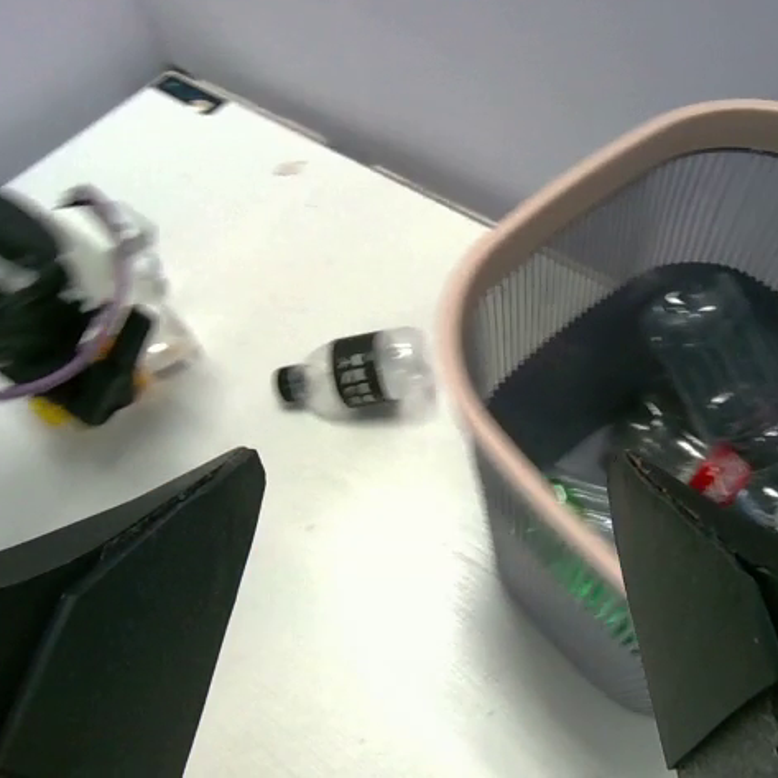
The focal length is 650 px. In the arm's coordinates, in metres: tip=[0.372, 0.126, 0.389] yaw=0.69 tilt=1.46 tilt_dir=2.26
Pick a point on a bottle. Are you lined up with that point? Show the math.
Bottle: pixel (354, 374)
Going straight down, the gripper lands at: (466, 697)
Gap right in the image ≈ -0.092 m
Gap up in the image ≈ 0.236 m
Image right, in the arm's axes = (cos(yaw), sin(yaw)) = (cos(0.69), sin(0.69)) = (0.771, 0.637)
Image up, in the arm's axes = (-sin(yaw), cos(yaw)) = (-0.637, 0.771)
Move = gap right × image right + gap up × image up = -0.092 × (0.771, 0.637) + 0.236 × (-0.637, 0.771) = (-0.221, 0.123) m
New position = tip + move = (0.372, 0.126) + (-0.221, 0.123) = (0.151, 0.249) m
Distance to move = √((-0.221)² + 0.123²) = 0.253 m
Lined up (within 0.02 m)? 0.253 ≥ 0.02, so no
